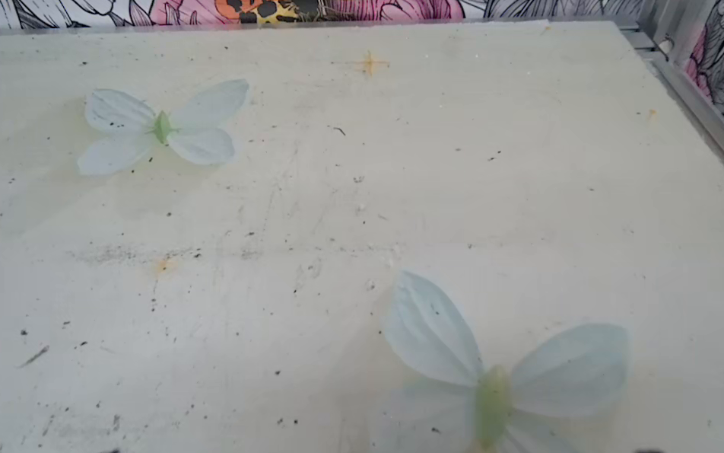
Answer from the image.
The camera sees the spot at (646, 166) at a depth of 0.29 m.
Of the spot at (691, 325) and the spot at (491, 157), the lower depth value goes to the spot at (691, 325).
From the look of it, the spot at (592, 419) is 0.20 m from the camera.
The scene depth at the spot at (490, 71) is 0.35 m.
The spot at (359, 281) has a depth from the camera of 0.24 m.
The spot at (72, 263) lies at roughly 0.25 m from the camera.
